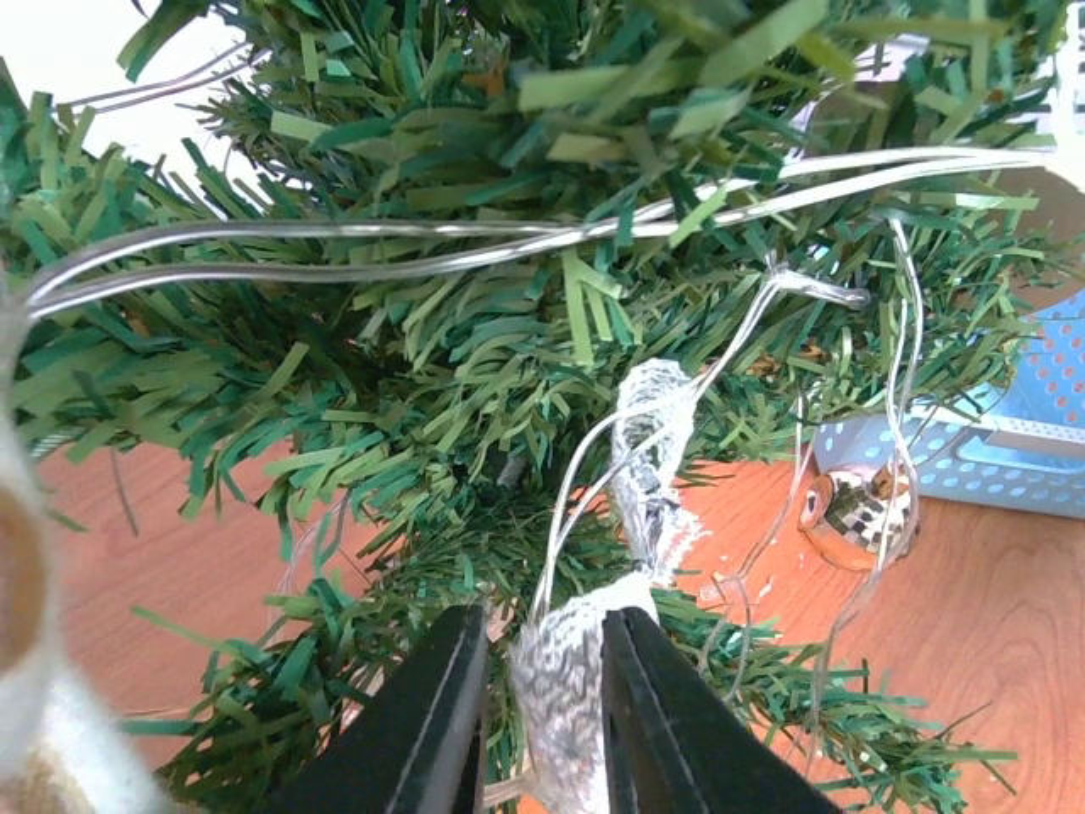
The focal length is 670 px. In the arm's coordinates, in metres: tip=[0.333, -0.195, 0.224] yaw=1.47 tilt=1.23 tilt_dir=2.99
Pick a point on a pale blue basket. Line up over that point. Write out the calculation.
Pale blue basket: at (1014, 457)
Spot straight below the gripper: (546, 651)
Offset right in the picture ≈ 0.296 m
Offset up in the picture ≈ 0.208 m
Picture right, in the arm's axes = (cos(yaw), sin(yaw)) = (cos(1.47), sin(1.47)) = (0.101, 0.995)
Picture up, in the arm's axes = (-sin(yaw), cos(yaw)) = (-0.995, 0.101)
Move = offset right × picture right + offset up × picture up = 0.296 × (0.101, 0.995) + 0.208 × (-0.995, 0.101) = (-0.177, 0.316) m
Target = tip + move = (0.333, -0.195) + (-0.177, 0.316) = (0.156, 0.121) m
Distance to move = √((-0.177)² + 0.316²) = 0.362 m
Lined up already (within 0.02 m)? 0.362 ≥ 0.02, so no
